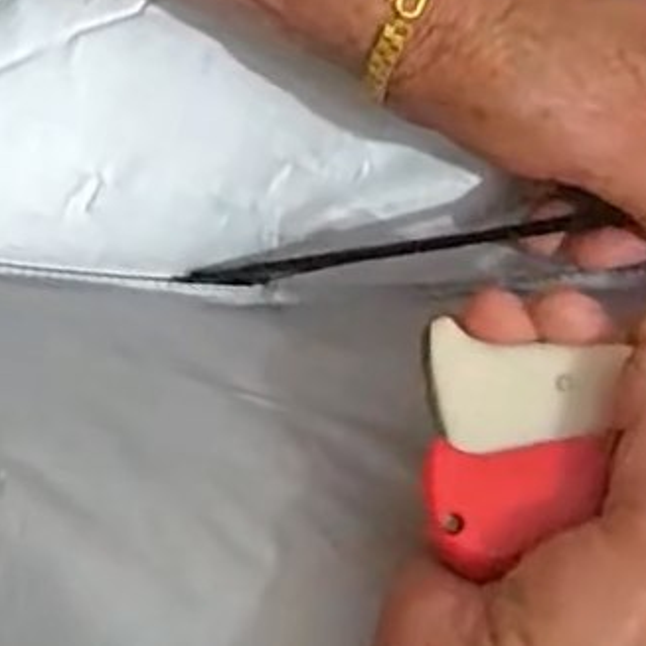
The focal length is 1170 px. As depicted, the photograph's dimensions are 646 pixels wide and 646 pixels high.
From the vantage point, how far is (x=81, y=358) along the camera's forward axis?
1.167 ft

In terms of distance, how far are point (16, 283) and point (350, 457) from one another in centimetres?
11.8

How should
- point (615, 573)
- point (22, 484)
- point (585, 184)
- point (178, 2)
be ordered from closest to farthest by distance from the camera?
point (615, 573) < point (585, 184) < point (22, 484) < point (178, 2)

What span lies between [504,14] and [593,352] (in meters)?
0.09

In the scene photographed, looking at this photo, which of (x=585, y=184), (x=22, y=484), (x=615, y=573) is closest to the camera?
(x=615, y=573)

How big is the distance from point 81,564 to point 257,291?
0.340ft

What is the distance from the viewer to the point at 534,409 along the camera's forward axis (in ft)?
0.96

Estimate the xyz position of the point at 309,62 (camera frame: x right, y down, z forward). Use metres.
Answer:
(-0.004, -0.082, 0.364)

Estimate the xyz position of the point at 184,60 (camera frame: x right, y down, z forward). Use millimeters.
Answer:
(-43, -82, 363)

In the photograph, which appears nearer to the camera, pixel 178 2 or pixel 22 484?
pixel 22 484

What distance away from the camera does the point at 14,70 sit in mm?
358

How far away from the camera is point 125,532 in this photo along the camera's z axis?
32.5cm

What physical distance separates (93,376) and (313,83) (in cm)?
11.3

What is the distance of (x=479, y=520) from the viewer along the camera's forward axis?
28.5 cm

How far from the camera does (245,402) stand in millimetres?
355

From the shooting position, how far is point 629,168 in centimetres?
29.2

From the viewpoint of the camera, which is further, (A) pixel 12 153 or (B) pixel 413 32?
(A) pixel 12 153

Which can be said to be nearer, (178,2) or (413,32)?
(413,32)

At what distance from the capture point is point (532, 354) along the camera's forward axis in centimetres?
29.5

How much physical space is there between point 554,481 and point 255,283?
12.9cm

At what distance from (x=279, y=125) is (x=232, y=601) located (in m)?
0.15

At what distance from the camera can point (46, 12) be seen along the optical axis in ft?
1.17

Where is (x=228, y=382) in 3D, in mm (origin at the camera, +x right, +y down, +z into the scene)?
(-29, 18, 358)
